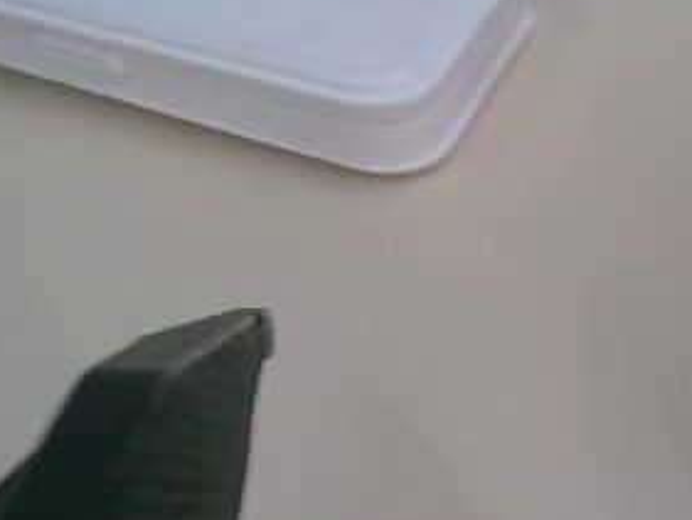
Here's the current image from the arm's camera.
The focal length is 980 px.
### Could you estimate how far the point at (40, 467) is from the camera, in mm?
68 mm.

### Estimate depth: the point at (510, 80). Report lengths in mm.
261 mm.

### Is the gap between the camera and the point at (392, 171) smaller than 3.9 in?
No.

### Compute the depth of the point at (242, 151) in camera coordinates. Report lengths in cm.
25.3 cm.

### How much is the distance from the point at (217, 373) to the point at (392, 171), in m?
0.146 m.

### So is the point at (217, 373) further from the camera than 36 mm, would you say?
Yes.

